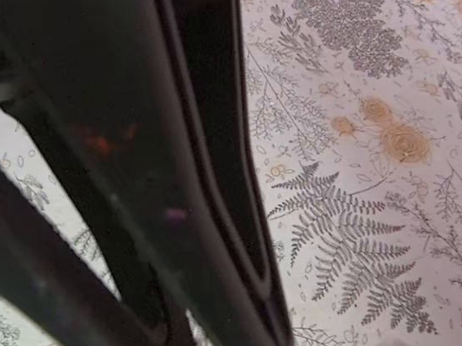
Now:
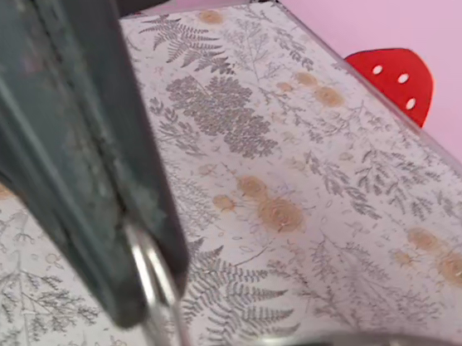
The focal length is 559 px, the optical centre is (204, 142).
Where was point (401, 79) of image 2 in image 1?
out of view
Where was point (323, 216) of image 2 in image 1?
[454, 148]
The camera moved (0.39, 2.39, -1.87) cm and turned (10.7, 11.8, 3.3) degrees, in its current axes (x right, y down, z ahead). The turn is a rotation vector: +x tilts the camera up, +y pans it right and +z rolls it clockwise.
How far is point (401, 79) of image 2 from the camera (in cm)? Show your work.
Same point in image 1: out of view, so can't triangulate
Depth by eye ≈ 73.5 cm
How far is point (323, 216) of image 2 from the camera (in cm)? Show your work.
Same point in image 1: (454, 148)
Lens distortion: small, but non-square pixels can throw off triangulation
Depth by eye ≈ 55.3 cm
